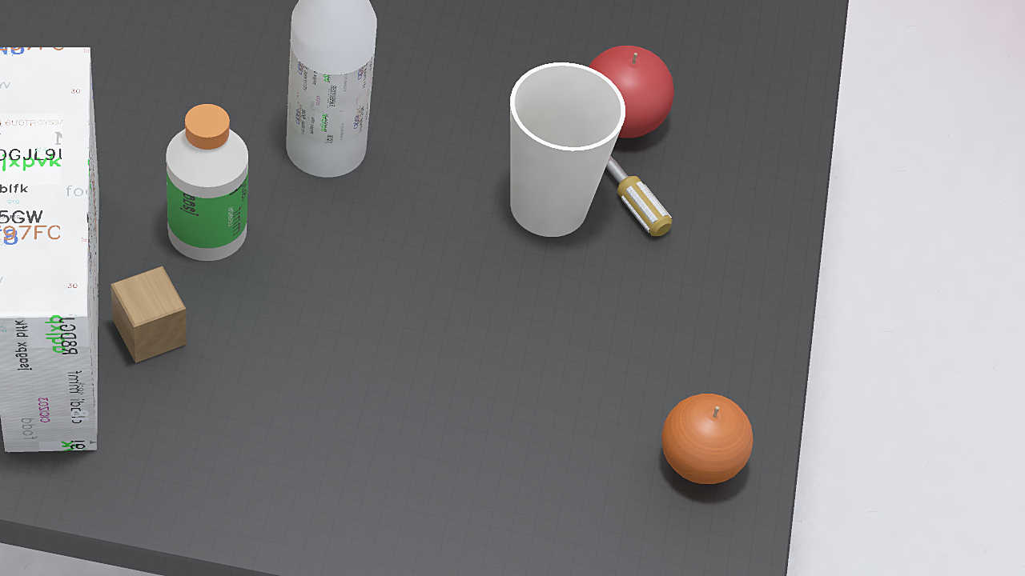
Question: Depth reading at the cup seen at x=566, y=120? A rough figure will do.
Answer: About 1.7m

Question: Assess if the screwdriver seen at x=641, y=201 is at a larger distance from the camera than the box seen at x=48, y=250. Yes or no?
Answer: Yes

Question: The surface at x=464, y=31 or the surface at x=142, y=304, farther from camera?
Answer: The surface at x=464, y=31

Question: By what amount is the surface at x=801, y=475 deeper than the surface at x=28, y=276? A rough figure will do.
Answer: About 0.9m

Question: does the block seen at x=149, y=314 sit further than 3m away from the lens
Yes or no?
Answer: No

